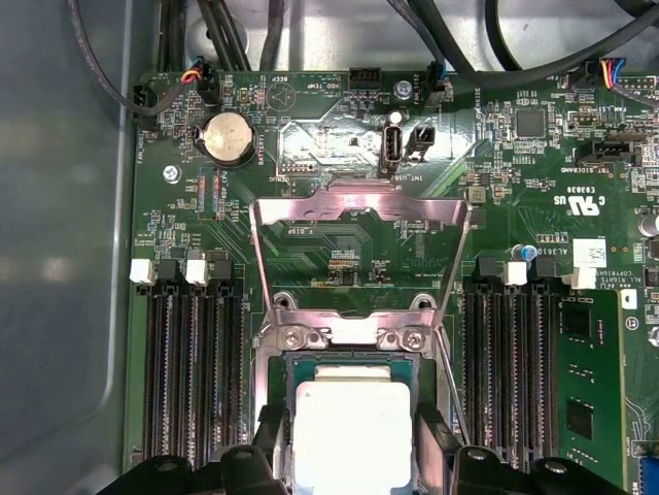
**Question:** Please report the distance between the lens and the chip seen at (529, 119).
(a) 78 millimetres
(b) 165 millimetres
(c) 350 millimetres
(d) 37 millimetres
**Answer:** b

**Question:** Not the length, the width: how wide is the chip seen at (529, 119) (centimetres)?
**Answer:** 1.1 centimetres

